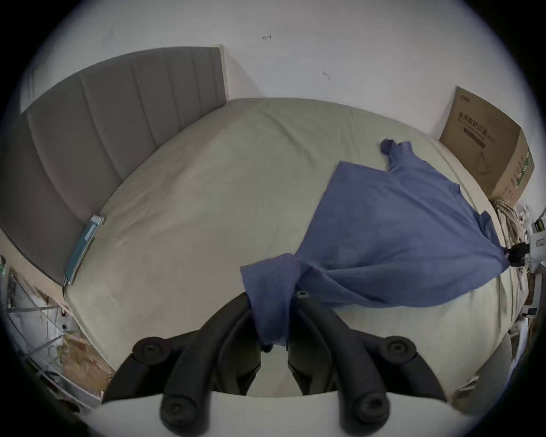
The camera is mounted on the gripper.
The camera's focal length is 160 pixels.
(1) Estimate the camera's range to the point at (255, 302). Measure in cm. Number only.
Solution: 8.3
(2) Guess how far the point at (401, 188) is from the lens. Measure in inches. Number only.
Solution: 9.5
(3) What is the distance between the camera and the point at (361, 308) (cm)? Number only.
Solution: 13.7
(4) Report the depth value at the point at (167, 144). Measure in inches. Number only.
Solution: 16.1
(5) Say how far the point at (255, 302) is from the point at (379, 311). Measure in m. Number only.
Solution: 0.146
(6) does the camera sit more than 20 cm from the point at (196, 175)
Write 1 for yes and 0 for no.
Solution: 1
